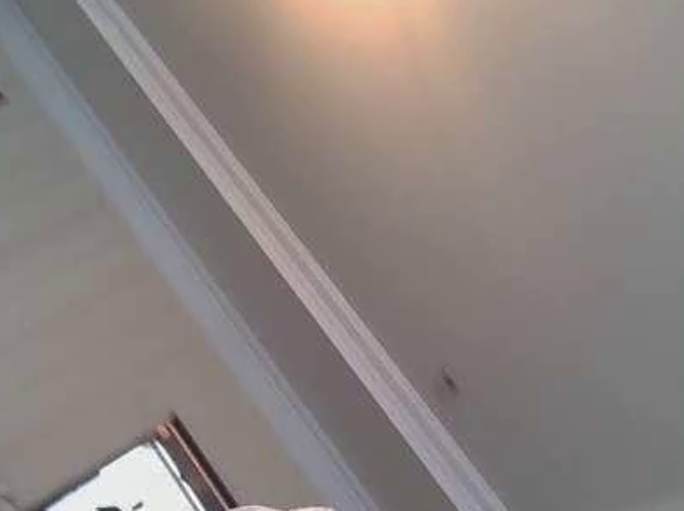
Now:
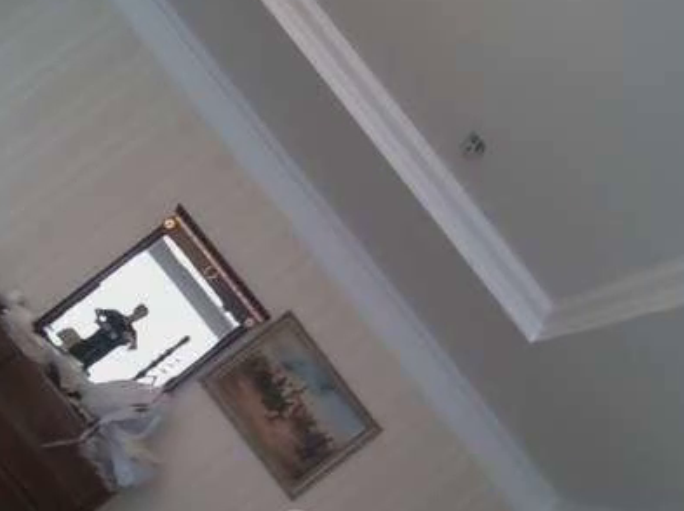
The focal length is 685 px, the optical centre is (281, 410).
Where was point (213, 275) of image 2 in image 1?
[199, 482]
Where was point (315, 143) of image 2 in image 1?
[306, 368]
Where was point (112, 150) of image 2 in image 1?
[118, 360]
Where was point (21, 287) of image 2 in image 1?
[8, 482]
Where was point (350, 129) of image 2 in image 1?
[335, 359]
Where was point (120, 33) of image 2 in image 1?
[140, 262]
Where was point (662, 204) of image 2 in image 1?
[619, 453]
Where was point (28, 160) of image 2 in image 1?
[38, 364]
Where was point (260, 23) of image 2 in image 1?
[259, 264]
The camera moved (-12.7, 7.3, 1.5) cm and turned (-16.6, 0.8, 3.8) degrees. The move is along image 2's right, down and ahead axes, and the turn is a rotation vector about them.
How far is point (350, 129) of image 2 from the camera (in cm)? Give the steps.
Match in image 1: (335, 359)
Lens distortion: small
Without the rotation = (335, 359) rotated by (16.6, -0.8, -3.8) degrees = (318, 146)
Shift in x = 318 - 350 = -32 px
Pixels from centre = 318 - 281 = 37 px
Depth = (focal length × move right - pixels from centre × move ahead) / shift = (685 × (-12.7) - 37 × 1.5) / (-32) = (-8699.5 - 55.5) / (-32) = -8755 / (-32) = 273.6 cm
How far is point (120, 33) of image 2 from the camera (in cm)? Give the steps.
Match in image 1: (140, 262)
Lens distortion: small
Without the rotation = (140, 262) rotated by (16.6, -0.8, -3.8) degrees = (96, 45)
Shift in x = 96 - 120 = -24 px
Pixels from centre = 96 - 281 = -185 px
Depth = (focal length × move right - pixels from centre × move ahead) / shift = (685 × (-12.7) - (-185) × 1.5) / (-24) = (-8699.5 - (-277.5)) / (-24) = -8422 / (-24) = 350.9 cm
